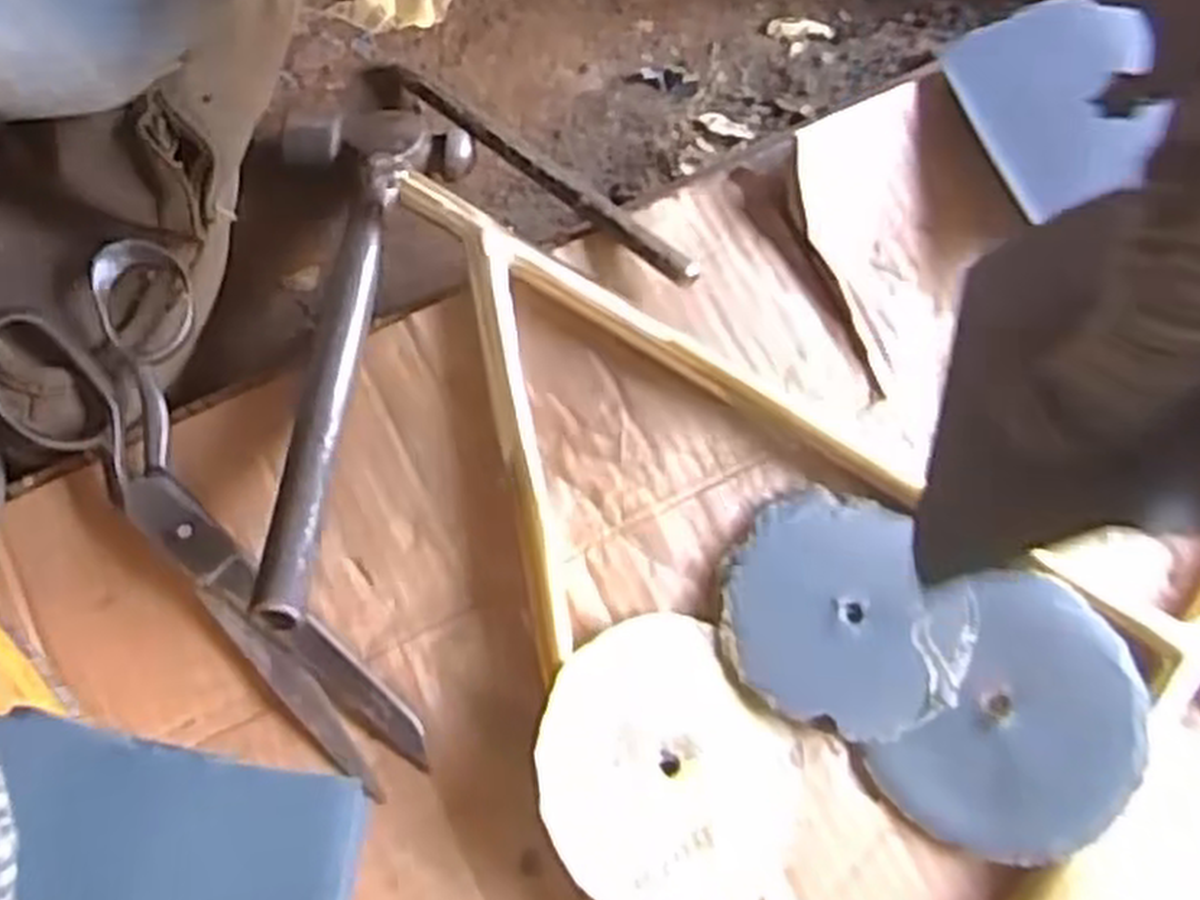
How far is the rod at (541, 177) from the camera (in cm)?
48.8
